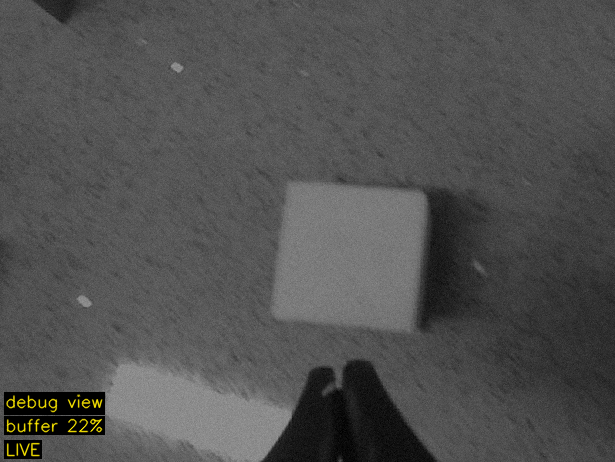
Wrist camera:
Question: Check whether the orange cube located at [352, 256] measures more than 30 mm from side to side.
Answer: yes

